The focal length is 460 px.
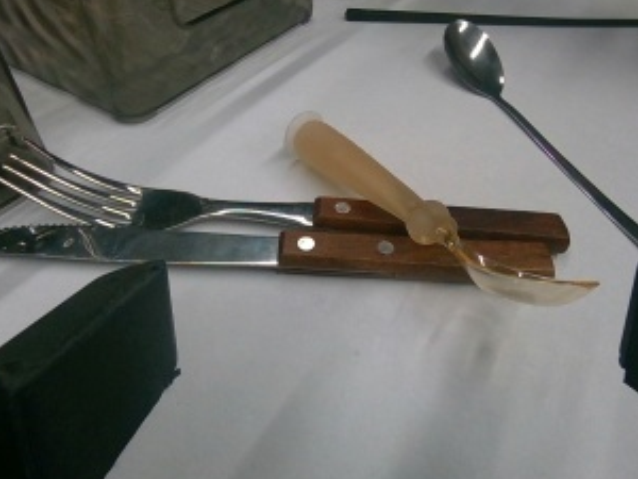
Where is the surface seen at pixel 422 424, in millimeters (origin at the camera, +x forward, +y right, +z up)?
(130, 30, -53)

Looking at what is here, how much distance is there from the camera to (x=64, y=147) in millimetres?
200

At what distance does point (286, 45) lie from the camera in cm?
26.8

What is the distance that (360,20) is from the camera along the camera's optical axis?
0.298m

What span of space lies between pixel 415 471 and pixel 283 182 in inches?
4.71

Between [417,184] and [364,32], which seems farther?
[364,32]

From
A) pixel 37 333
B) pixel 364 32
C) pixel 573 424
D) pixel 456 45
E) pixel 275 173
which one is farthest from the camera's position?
pixel 364 32

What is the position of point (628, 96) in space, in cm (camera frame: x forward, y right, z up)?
(25.9, 18.3, 8.5)

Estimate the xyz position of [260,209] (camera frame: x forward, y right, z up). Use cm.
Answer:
(17.5, -2.2, 1.1)

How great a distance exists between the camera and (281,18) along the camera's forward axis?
26.5cm

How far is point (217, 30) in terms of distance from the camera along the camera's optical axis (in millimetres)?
226

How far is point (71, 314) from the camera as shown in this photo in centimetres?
6.8

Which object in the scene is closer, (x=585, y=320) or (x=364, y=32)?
(x=585, y=320)

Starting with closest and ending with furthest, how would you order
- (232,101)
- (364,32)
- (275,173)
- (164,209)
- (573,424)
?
1. (573,424)
2. (164,209)
3. (275,173)
4. (232,101)
5. (364,32)

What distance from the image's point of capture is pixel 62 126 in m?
0.208

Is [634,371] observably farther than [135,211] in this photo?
No

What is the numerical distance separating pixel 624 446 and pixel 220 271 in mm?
138

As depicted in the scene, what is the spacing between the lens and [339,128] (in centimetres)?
22.0

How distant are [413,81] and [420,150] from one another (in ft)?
0.199

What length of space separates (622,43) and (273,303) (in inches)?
12.38

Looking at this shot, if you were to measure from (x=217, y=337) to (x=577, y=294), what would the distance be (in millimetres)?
107

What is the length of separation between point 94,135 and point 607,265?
8.62 inches

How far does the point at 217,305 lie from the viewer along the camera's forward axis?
6.05 inches
